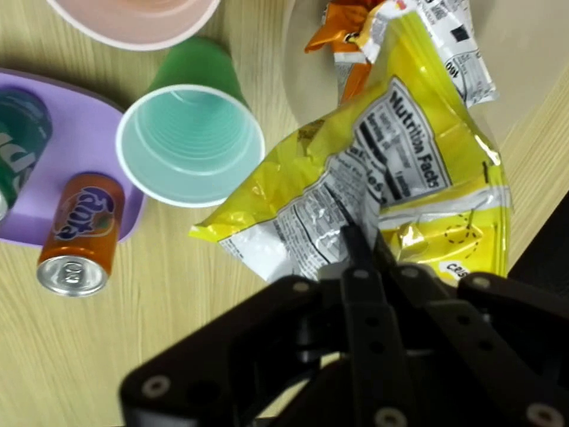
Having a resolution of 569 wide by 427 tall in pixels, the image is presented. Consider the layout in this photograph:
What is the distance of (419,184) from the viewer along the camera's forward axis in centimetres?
15.3

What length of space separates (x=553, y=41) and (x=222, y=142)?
257 millimetres

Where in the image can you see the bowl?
[539,77]

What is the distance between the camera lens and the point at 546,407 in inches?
2.86

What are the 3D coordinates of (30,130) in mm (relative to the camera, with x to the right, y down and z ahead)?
(-195, -64, 333)

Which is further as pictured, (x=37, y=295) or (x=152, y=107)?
(x=37, y=295)

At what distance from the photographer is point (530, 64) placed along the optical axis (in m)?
0.340

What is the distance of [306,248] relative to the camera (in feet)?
0.557

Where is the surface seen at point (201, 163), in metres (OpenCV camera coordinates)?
(-0.062, -0.037, 0.323)

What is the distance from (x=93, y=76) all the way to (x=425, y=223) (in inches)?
12.38

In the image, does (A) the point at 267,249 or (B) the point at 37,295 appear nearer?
(A) the point at 267,249

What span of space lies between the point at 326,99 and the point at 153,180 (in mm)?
150

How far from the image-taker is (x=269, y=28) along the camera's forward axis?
13.58 inches

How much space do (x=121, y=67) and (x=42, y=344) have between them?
17.98 inches

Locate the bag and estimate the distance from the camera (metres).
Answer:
(414, 142), 0.149 metres

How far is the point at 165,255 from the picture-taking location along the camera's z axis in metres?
0.513

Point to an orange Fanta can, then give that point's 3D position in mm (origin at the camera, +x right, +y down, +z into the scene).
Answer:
(86,219), at (-170, 5, 372)

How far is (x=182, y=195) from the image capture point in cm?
30.2

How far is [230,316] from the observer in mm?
109

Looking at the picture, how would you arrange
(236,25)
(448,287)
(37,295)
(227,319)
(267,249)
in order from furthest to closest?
(37,295)
(236,25)
(267,249)
(448,287)
(227,319)
